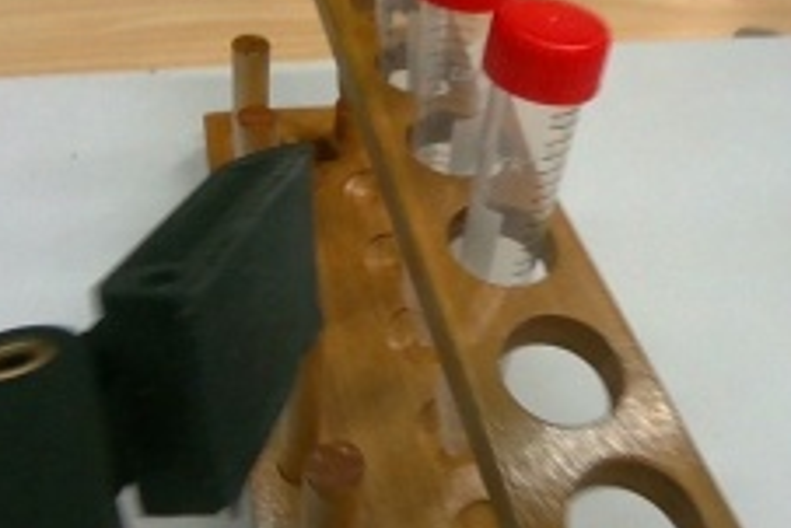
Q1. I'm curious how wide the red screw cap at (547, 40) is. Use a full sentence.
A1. Measured across, the red screw cap at (547, 40) comes to 0.7 in.

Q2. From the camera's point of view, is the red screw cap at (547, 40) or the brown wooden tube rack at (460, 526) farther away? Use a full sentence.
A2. In terms of distance to the camera, between the brown wooden tube rack at (460, 526) and the red screw cap at (547, 40) the larger belongs to the brown wooden tube rack.

